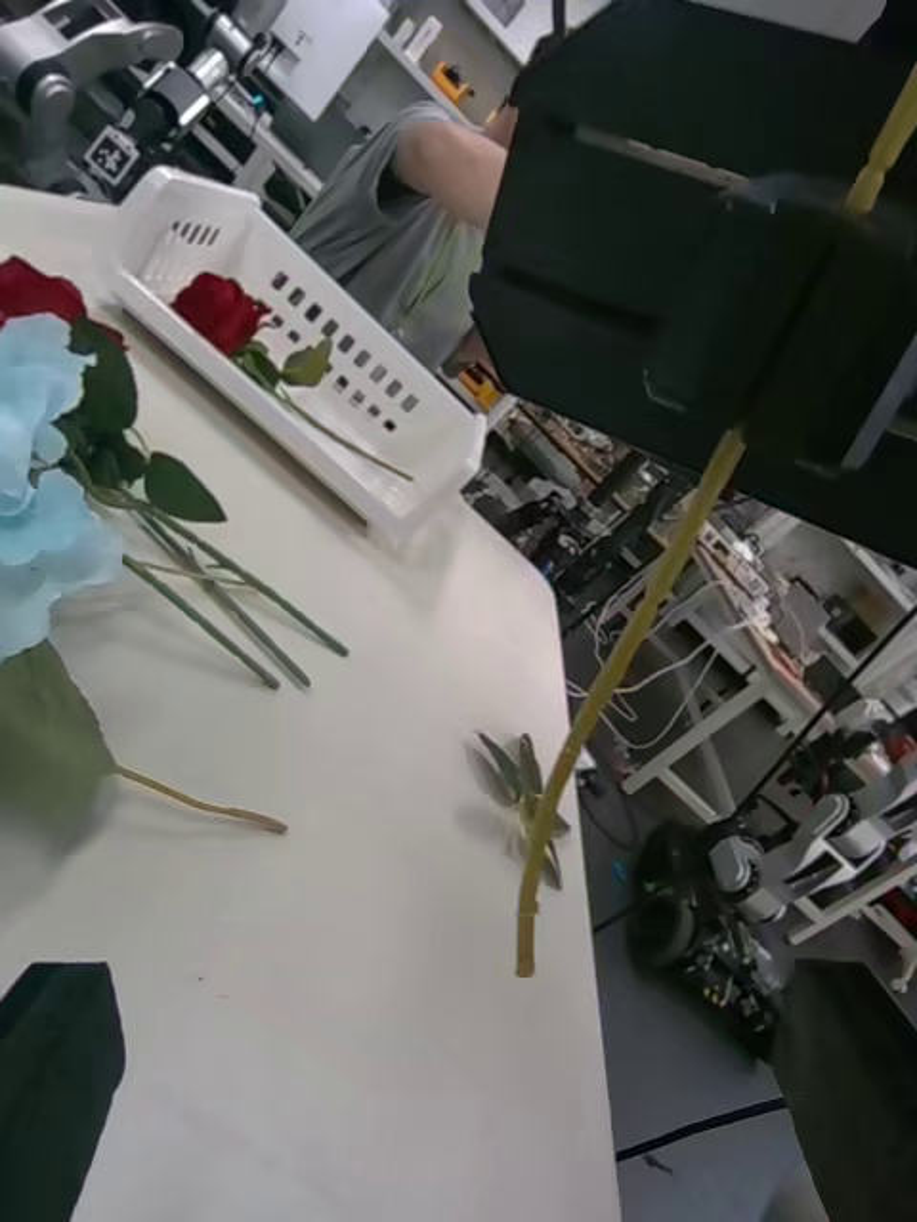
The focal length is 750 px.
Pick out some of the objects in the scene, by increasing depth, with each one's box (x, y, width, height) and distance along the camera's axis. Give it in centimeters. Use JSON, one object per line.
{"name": "light blue artificial flower", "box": [0, 470, 122, 193], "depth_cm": 25.5}
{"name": "red artificial rose", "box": [172, 273, 97, 84], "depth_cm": 65.4}
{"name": "white plastic basket", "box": [113, 166, 372, 376], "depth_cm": 68.6}

